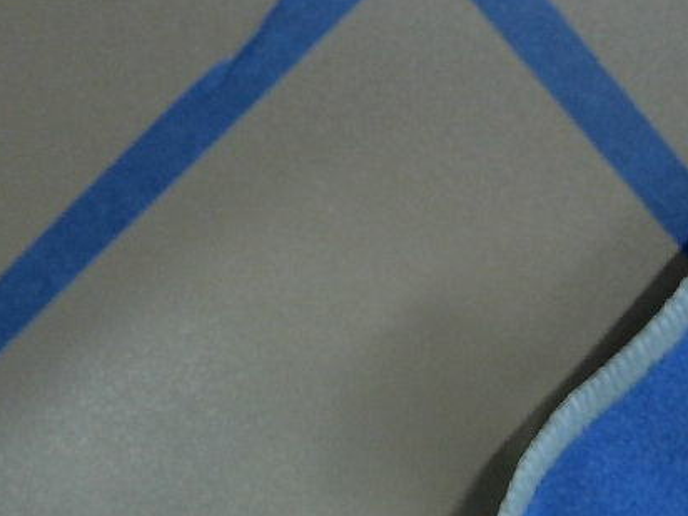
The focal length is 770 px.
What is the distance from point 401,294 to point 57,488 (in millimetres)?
83

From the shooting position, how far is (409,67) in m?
0.141

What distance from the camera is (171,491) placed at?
162mm

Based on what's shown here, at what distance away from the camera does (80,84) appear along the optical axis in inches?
5.76

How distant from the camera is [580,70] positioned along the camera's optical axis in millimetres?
139

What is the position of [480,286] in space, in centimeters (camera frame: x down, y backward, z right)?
(0.6, -14.9, 2.6)

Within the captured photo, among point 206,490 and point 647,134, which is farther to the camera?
point 206,490

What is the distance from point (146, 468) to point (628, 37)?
127 millimetres

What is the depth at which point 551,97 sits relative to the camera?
141mm

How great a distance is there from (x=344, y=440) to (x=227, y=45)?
0.080 m

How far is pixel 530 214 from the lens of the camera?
14.5 cm

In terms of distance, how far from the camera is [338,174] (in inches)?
5.76

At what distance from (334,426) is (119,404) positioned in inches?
1.72

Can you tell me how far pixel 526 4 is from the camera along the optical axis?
0.137 meters

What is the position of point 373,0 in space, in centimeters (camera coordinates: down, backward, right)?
(-4.6, -13.9, 0.5)

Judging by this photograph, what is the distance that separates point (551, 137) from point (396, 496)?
0.079m

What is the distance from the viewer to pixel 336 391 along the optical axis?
0.155 meters

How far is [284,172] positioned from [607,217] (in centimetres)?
6.2

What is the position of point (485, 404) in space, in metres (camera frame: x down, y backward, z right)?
(0.030, -0.154, 0.029)
